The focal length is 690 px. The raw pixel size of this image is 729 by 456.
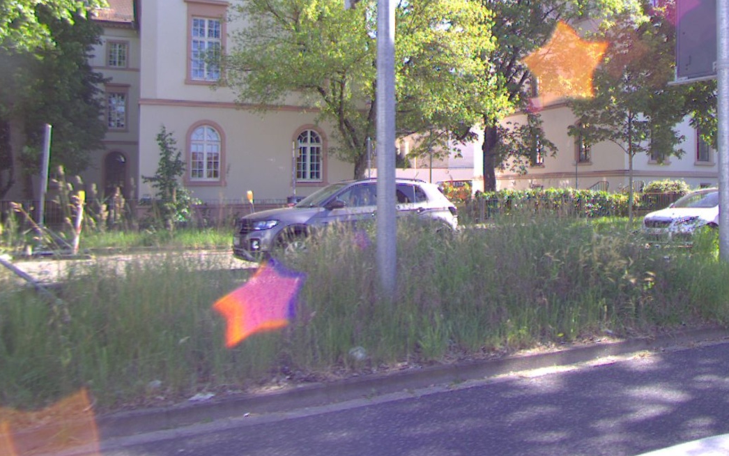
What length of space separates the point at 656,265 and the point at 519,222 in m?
1.43

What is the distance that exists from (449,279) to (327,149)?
23.2 m

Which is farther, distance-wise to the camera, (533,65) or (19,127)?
(533,65)

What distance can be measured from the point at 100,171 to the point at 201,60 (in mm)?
25364

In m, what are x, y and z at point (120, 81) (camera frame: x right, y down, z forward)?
(-16.85, -9.87, 49.59)

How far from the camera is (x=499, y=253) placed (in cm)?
626

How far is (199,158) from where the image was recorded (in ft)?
90.4

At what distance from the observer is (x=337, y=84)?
23.6 metres

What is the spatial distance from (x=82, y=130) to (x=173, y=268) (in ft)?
78.9

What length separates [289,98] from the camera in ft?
92.7

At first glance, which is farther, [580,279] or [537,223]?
[537,223]

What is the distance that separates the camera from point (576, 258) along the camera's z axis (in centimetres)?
641

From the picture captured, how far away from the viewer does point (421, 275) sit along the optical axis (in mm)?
5800

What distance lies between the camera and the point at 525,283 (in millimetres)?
6135

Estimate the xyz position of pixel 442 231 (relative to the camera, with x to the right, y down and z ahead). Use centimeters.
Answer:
(83, 3, 721)

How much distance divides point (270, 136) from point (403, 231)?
21.3m

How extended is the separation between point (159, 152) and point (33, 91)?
4.64 metres

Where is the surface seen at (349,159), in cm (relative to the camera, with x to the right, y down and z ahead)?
(-58, -279, 2910)

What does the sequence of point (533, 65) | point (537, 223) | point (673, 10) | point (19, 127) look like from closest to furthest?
point (537, 223) → point (673, 10) → point (19, 127) → point (533, 65)

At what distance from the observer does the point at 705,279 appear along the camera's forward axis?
661 centimetres

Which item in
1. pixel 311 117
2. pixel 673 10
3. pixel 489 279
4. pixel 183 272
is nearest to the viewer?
pixel 183 272

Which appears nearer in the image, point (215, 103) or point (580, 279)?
point (580, 279)

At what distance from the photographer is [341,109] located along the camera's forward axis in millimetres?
25169
